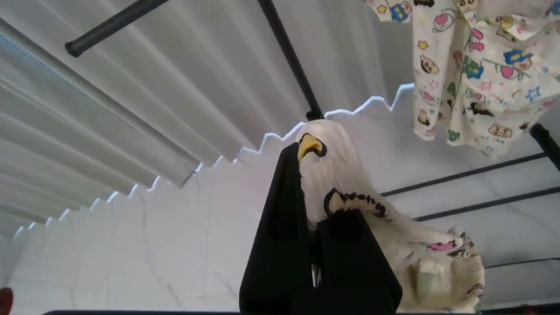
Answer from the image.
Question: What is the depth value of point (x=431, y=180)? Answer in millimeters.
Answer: Somewhere near 1182 mm.

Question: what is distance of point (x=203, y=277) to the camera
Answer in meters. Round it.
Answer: That's 1.40 m.

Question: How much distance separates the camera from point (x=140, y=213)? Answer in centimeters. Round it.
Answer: 179 cm from the camera.

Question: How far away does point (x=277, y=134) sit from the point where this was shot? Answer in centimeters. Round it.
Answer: Point (x=277, y=134) sits about 162 cm away.

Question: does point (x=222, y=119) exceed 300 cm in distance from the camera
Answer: no

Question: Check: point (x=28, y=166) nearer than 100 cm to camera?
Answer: no

